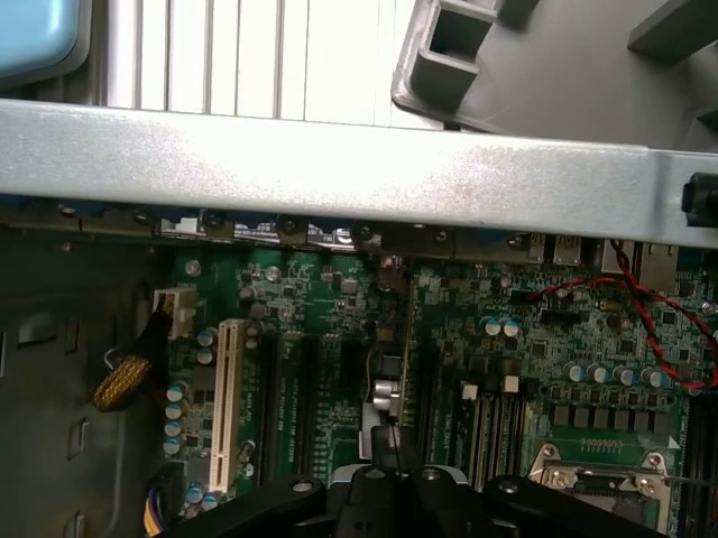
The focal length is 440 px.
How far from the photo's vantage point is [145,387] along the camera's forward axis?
0.22 metres

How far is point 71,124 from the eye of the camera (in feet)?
0.25

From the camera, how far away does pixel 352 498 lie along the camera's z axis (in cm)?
9.7

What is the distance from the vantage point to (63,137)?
0.08 meters

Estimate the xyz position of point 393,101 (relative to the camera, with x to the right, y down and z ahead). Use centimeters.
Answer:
(1.9, -9.5, 24.1)

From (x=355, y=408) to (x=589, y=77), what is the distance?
8.60 inches

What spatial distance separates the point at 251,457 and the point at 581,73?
0.893 feet

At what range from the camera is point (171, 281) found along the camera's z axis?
233mm

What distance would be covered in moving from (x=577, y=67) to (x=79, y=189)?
251 mm

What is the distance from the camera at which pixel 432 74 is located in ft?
0.70

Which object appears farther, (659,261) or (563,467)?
(563,467)

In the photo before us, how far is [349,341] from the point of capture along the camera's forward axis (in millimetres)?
231

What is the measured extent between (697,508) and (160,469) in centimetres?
28.2

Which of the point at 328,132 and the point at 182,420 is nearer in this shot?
the point at 328,132

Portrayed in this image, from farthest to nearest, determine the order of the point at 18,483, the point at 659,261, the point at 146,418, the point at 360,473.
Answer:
the point at 146,418 → the point at 659,261 → the point at 18,483 → the point at 360,473

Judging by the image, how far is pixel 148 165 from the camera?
0.08 metres

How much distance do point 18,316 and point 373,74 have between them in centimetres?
19.8

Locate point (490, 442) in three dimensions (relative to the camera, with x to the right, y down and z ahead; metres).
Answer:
(0.069, 0.088, 0.229)

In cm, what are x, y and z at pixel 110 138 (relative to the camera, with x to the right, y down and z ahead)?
(-4.4, -2.4, 7.7)

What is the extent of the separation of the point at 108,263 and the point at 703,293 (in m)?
0.29

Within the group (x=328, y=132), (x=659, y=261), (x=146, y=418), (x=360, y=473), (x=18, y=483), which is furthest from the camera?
(x=146, y=418)

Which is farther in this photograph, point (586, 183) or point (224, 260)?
point (224, 260)

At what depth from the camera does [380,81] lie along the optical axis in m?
0.24
